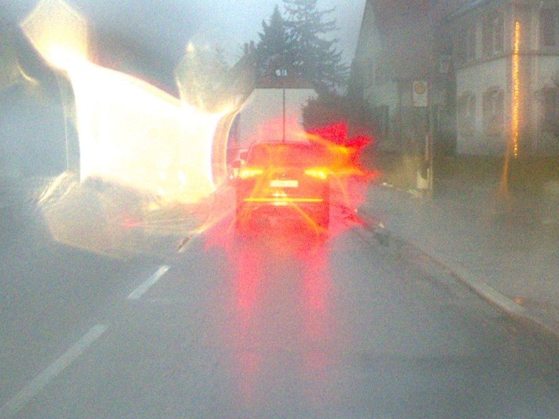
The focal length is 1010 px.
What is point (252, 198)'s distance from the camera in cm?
1836

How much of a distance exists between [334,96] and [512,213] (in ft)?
110

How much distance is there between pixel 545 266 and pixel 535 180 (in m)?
7.06

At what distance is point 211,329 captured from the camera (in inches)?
338

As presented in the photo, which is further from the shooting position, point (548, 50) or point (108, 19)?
point (548, 50)

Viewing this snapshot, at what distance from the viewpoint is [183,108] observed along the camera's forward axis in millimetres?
23641

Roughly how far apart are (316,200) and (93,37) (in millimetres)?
7778

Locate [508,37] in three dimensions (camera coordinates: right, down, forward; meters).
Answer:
(8.29, -5.95, 35.80)

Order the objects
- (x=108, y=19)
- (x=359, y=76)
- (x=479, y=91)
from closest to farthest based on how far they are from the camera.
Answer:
(x=108, y=19), (x=479, y=91), (x=359, y=76)

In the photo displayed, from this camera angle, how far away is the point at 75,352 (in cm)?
762

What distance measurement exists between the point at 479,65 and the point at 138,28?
20.4 meters

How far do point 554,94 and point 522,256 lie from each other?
2386 cm

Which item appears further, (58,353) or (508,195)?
(508,195)

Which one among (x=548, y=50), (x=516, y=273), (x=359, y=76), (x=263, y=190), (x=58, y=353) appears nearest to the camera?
(x=58, y=353)

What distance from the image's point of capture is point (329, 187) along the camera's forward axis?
18.5 m

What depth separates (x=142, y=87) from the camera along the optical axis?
76.3ft

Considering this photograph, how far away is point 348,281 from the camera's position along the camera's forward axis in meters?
11.7

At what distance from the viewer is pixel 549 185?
18.7 meters

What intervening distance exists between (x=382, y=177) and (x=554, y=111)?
6.67m

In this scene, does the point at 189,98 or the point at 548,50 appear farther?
the point at 548,50

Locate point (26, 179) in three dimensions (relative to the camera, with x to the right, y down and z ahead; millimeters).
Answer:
(-9920, -1154, 40433)

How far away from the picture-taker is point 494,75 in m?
38.0

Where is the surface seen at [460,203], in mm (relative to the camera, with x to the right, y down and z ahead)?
(4340, -143, 23936)
